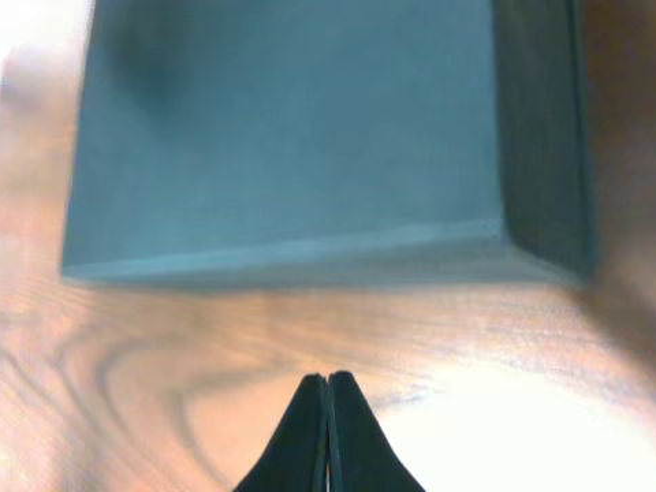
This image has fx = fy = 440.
(1) Range to the spot at pixel 597,148 (inches)? Digits only.
Solution: 5.4
(2) Give me the range from the camera to the spot at pixel 645,335. Give it in inches. Digits only.
Solution: 4.8
(3) Can you tell if the spot at pixel 58,242 is closer to the camera than the spot at pixel 104,211? True or false?
Solution: false
